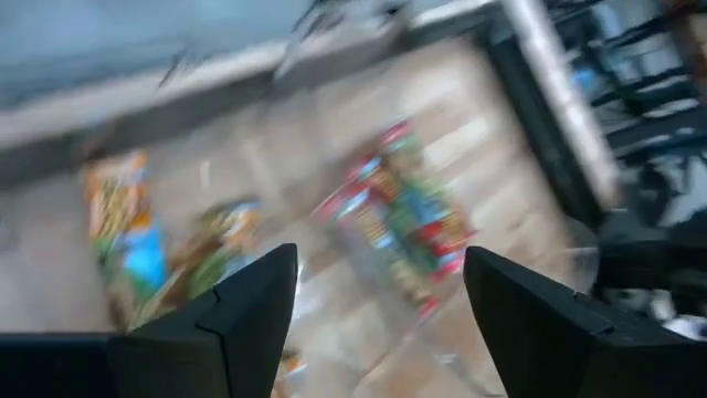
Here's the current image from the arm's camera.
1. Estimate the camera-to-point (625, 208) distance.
~528 millimeters
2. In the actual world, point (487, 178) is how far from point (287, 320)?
~371 millimeters
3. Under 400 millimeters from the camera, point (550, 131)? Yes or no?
no
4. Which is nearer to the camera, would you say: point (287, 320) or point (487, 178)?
point (287, 320)
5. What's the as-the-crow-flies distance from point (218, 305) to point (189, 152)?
~216 millimeters
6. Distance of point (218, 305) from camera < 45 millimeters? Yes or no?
no
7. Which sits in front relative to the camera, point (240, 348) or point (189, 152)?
point (240, 348)
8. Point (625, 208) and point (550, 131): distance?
~177 millimeters
